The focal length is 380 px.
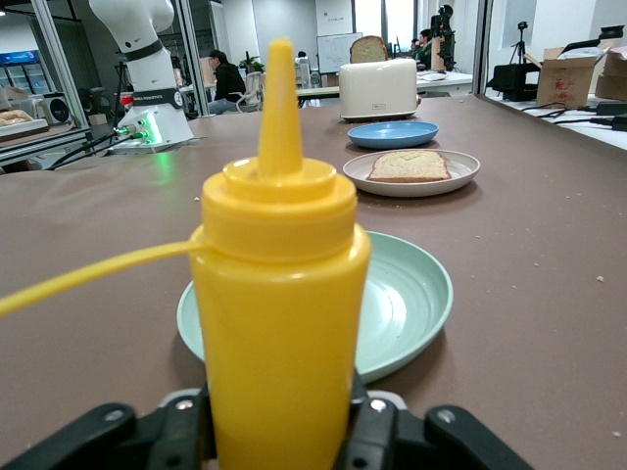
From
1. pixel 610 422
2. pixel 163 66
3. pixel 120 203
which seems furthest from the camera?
pixel 163 66

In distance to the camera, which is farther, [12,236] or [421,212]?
[12,236]

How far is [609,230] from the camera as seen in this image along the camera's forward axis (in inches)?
14.83

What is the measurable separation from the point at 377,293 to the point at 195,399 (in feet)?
0.663

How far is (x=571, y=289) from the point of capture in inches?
11.57

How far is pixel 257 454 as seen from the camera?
10.8 centimetres

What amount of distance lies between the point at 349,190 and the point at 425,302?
0.207 metres

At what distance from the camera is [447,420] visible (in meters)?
0.106

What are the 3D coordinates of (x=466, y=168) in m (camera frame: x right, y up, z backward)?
(0.224, 0.101, -0.562)

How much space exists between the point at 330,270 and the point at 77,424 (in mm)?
84

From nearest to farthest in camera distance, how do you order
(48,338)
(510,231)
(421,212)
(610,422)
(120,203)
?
(610,422)
(48,338)
(510,231)
(421,212)
(120,203)

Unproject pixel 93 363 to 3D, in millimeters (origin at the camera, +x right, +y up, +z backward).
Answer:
(-156, -89, -263)

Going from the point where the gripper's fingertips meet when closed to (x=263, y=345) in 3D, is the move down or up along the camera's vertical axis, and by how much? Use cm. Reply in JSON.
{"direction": "up", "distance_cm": 3.3}

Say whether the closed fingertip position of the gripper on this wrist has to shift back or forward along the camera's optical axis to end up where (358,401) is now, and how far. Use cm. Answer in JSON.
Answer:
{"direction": "back", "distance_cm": 4.2}

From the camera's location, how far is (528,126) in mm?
878

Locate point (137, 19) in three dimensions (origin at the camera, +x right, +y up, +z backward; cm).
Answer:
(-42.3, 51.7, -89.0)

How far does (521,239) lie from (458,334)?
172 mm

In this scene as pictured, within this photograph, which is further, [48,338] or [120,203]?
[120,203]

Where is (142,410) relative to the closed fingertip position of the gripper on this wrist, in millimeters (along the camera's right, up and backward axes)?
(-91, -42, -57)

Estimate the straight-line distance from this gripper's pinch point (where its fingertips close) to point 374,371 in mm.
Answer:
55

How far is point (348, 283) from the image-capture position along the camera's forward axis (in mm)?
91

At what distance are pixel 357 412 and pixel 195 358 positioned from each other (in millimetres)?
174

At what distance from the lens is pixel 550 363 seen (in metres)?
0.228

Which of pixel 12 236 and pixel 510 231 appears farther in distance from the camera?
pixel 12 236

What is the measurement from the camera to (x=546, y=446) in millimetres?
181

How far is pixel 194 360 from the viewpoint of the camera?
257 mm

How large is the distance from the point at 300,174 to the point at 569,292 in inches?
11.40
